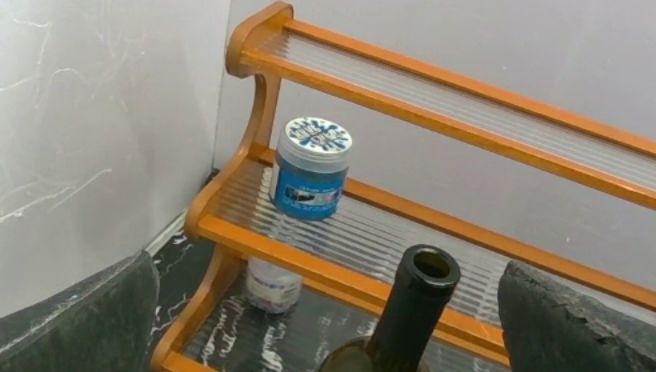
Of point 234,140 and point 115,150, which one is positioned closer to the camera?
point 115,150

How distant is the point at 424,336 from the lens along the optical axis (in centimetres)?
29.1

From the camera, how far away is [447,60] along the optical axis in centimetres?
63.7

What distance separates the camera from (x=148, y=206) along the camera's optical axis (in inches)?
26.64

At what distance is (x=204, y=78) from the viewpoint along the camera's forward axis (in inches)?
27.19

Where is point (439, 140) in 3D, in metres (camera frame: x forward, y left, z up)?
(0.687, -0.132, 0.053)

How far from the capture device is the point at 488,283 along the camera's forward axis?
1.639ft

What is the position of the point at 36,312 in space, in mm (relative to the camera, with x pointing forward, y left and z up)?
(103, 52, -23)

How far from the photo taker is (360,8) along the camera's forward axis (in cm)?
64.3

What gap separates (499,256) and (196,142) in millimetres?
401

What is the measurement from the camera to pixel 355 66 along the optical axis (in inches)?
18.16

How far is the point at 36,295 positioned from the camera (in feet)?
1.759

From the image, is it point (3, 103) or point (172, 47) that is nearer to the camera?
point (3, 103)

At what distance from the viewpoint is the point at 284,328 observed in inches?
23.46

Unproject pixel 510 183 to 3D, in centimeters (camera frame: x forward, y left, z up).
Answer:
(68.2, -21.6, 0.3)

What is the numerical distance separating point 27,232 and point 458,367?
1.431 ft

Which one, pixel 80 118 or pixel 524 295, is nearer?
pixel 524 295

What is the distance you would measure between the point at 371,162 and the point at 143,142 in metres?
0.276

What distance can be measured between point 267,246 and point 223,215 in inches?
1.97

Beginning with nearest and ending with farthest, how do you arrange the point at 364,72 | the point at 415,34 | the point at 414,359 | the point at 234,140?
the point at 414,359 → the point at 364,72 → the point at 415,34 → the point at 234,140

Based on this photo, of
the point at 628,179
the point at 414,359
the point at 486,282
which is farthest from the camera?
the point at 486,282

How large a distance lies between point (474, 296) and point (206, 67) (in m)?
0.408

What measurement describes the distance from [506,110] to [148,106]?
1.159 feet
